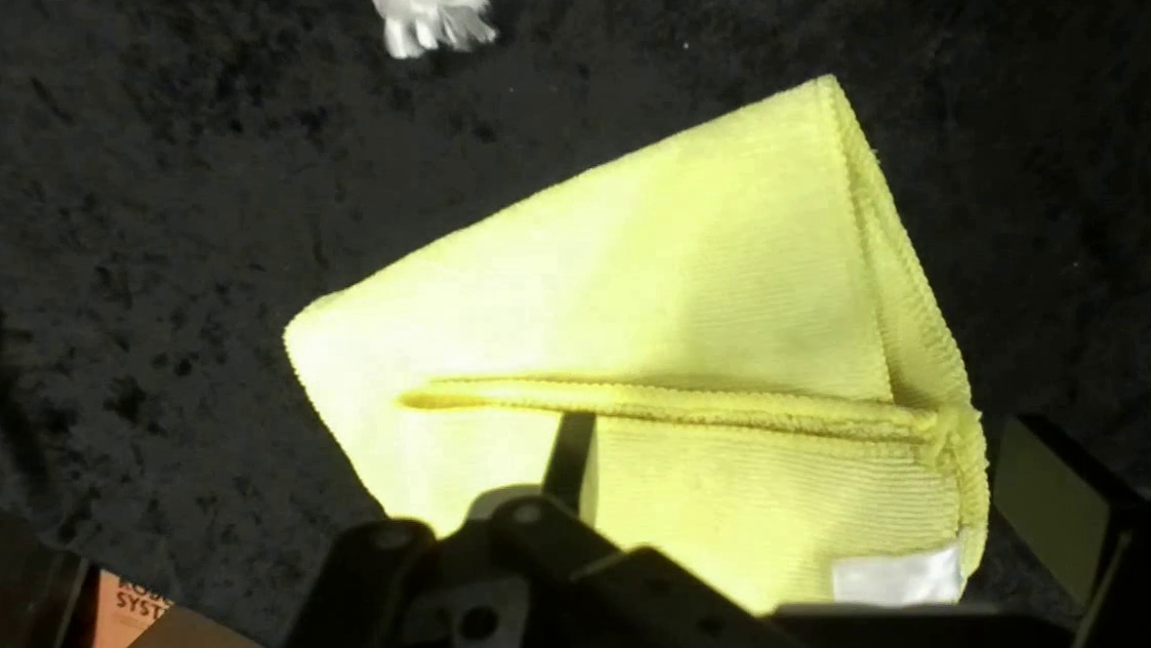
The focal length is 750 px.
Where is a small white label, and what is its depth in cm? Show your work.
Position in the image: (897, 577)
Edge pixels: (831, 589), (960, 571)
Span in the image = √((960 − 831)² + (589 − 571)²) = 130 px
True span ≈ 3.5 cm
Distance from the camera = focal length × true span / span in the image = 750 × 3.5 / 130 = 20.2 cm
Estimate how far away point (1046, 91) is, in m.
0.18
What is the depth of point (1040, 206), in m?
0.19
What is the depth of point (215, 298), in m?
0.24
